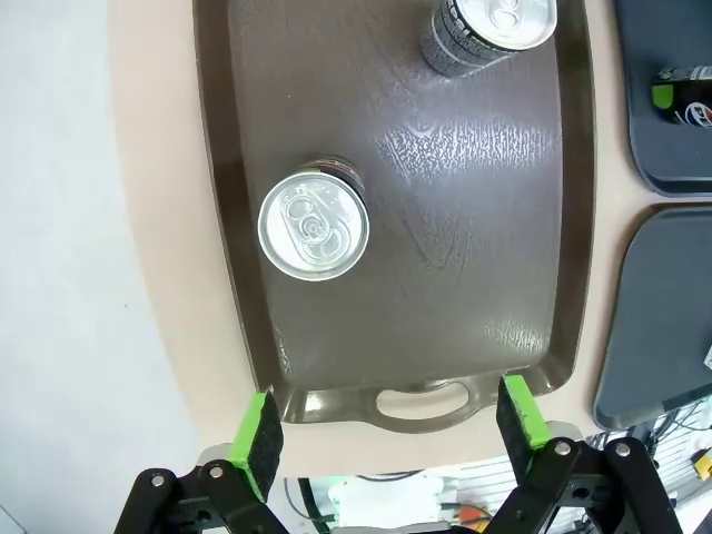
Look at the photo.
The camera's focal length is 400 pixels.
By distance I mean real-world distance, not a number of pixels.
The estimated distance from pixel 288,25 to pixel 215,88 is 7.0 cm.
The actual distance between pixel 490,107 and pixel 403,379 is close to 24.3 cm.
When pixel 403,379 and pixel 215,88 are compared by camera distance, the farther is pixel 403,379.
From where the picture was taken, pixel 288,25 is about 25.1 cm away.
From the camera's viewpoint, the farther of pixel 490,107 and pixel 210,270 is pixel 210,270.
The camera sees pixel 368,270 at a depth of 31.9 cm.
